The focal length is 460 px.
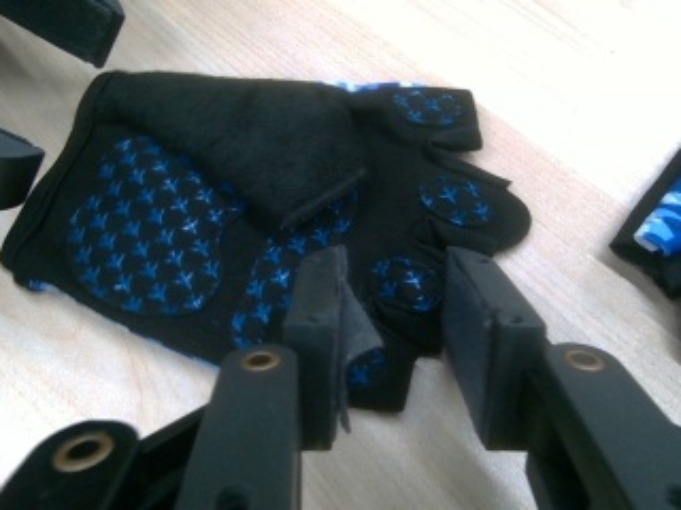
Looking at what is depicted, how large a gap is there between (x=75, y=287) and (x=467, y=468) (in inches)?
4.00

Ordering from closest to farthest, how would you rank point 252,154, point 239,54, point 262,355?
point 262,355, point 252,154, point 239,54

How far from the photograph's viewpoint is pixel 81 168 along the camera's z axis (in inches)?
5.04

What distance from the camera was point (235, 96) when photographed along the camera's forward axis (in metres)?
0.126

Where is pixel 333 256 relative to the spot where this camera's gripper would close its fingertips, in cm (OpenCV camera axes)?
(-1.3, -0.6, -1.5)

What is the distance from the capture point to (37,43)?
17.0 centimetres

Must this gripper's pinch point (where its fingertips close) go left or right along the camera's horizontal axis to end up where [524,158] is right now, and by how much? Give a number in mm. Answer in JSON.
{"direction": "right", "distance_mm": 41}

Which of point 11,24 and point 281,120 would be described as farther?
point 11,24

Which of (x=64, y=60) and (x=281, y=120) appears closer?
(x=281, y=120)

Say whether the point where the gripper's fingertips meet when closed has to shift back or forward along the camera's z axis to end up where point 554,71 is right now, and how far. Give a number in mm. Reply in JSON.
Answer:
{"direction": "forward", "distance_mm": 32}

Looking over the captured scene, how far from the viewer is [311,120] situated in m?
0.123

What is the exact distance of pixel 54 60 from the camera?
165 mm

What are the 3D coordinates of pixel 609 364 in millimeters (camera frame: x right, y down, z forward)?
(39, 16, 66)

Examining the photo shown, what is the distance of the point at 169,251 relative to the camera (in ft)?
0.375

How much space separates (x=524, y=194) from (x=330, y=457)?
85mm

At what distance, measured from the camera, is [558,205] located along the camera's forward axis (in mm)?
124

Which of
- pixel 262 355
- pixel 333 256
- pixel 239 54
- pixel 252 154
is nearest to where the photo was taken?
pixel 262 355

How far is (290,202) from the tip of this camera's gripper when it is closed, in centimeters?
3.0

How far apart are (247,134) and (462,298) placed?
7.2cm

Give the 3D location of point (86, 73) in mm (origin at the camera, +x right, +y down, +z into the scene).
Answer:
(-88, -63, 161)

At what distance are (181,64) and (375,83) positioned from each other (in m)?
0.070

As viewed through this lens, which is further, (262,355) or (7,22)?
(7,22)

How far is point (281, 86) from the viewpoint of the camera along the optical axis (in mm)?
129

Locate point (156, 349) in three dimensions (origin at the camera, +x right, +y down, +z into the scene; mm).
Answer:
(-46, 24, 116)

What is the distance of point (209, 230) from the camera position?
0.116 meters

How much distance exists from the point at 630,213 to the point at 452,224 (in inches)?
1.85

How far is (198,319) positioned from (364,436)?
0.153 feet
